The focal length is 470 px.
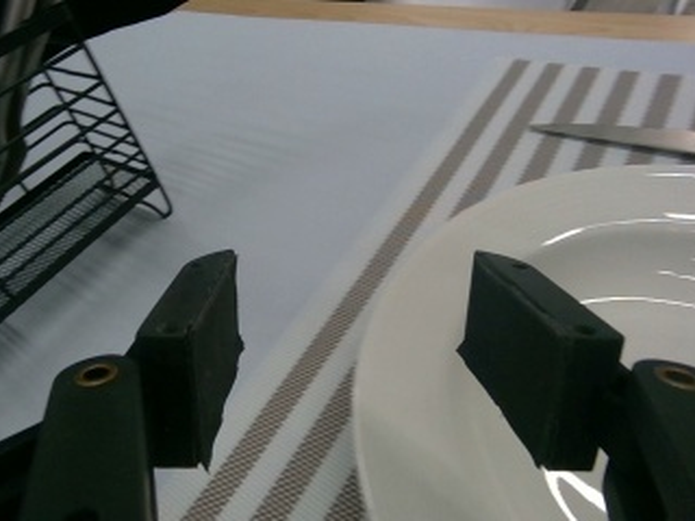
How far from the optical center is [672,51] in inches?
13.05

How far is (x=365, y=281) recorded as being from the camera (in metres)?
0.235

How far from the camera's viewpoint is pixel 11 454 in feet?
0.199

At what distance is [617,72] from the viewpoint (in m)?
0.324

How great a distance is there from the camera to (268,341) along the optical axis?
21.8 centimetres

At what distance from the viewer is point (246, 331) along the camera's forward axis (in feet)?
0.737

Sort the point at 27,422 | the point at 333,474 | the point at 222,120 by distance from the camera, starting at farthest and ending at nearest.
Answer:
1. the point at 222,120
2. the point at 27,422
3. the point at 333,474

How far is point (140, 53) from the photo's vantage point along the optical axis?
490 mm

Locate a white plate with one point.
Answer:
(615,315)

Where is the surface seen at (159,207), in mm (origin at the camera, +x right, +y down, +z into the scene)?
(-124, -35, 302)

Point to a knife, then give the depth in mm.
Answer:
(659, 142), 267 mm

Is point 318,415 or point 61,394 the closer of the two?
point 61,394

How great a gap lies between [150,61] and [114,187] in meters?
0.228

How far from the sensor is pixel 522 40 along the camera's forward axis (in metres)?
0.374

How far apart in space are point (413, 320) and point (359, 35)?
33.8 cm

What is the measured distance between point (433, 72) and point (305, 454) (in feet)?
0.964

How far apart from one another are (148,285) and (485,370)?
0.212 metres

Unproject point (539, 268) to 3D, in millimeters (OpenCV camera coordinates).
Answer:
(78, 3, 198)

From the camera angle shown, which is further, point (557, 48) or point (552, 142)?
point (557, 48)
